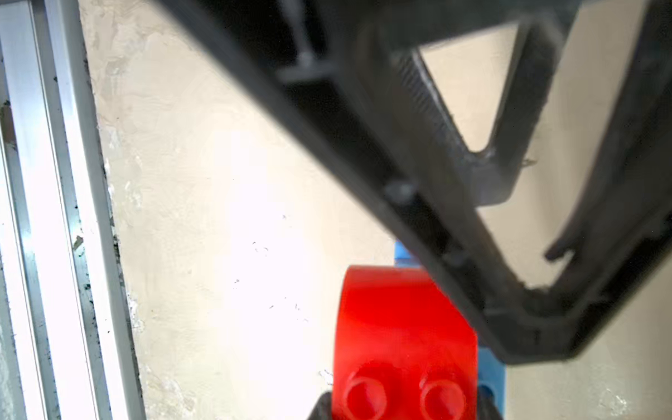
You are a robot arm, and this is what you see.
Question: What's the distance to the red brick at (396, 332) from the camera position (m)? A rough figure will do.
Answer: The depth is 0.08 meters.

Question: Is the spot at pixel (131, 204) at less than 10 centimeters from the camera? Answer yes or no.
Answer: No.

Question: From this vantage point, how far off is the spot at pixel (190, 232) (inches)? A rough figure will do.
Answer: Somewhere near 9 inches.

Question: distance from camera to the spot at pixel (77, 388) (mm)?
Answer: Roughly 252 millimeters.

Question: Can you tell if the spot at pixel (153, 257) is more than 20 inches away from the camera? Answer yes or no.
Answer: No.

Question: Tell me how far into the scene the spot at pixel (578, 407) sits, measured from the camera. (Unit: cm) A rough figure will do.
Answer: Around 19 centimeters.

